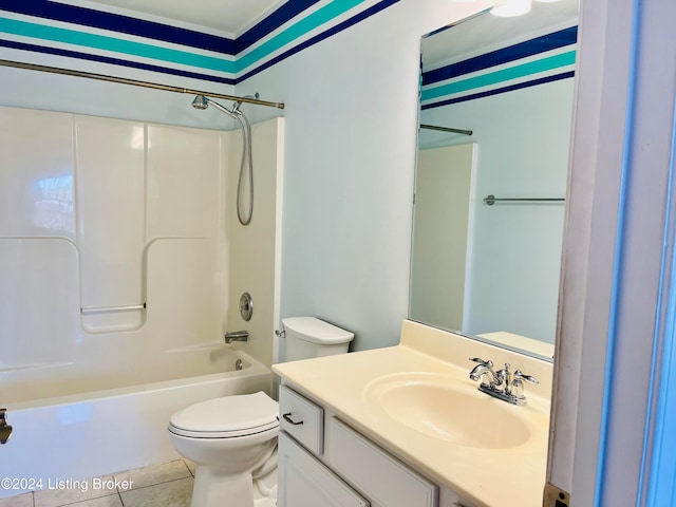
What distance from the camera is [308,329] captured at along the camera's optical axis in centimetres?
205

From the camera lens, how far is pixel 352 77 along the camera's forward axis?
2.03 m

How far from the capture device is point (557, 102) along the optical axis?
1307 mm

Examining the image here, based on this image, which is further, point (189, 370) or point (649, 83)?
point (189, 370)

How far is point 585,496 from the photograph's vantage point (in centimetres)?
50

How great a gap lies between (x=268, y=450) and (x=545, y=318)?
1.31 m

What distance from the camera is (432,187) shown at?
1.71 meters

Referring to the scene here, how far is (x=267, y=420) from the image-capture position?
76.3 inches

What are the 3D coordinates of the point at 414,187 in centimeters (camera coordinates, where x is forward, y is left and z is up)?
(175, -28, 24)

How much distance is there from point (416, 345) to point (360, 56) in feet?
3.95

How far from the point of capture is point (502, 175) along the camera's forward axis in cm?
149

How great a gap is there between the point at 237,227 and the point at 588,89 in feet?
9.15

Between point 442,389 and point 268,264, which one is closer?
point 442,389

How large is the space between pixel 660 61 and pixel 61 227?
3007mm

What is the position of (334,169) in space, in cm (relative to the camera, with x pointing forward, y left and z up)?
(216, 2, 39)

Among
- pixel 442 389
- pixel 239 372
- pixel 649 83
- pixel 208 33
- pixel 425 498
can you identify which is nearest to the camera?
pixel 649 83

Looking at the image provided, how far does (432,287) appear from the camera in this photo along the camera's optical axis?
5.61 feet

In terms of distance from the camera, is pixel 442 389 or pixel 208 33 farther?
pixel 208 33

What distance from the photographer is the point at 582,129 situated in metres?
0.50

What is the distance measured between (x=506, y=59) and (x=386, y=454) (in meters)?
1.21

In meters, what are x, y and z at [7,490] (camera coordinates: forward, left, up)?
(2.09, 1.46, -1.05)

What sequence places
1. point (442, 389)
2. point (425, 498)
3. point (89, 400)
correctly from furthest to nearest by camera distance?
point (89, 400), point (442, 389), point (425, 498)

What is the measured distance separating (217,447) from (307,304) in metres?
0.81
